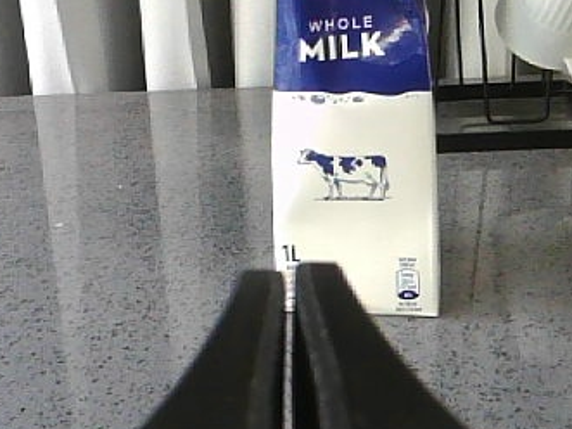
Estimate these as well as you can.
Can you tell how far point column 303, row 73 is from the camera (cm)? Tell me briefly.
It's about 33.8cm away.
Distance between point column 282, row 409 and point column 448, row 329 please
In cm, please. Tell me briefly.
I'd say 29.7cm.
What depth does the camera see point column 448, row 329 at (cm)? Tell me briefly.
About 38.0cm.
